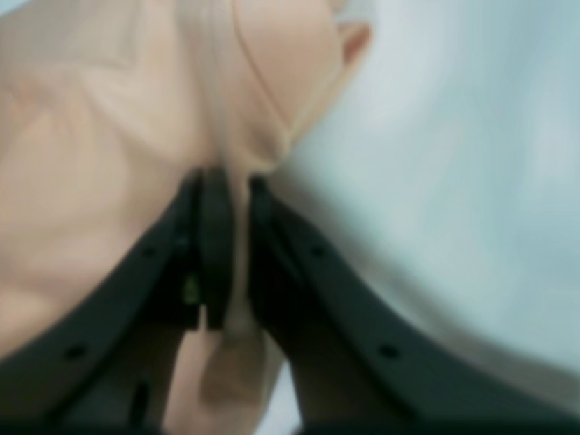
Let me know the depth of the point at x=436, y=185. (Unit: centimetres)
11.7 centimetres

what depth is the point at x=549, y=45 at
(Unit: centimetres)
10.7 centimetres

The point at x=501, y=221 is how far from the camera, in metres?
0.111 metres

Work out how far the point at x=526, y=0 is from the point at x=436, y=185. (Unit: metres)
0.052 metres

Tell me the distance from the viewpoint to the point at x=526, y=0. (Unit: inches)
4.3 inches

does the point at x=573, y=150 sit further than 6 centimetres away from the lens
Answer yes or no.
yes

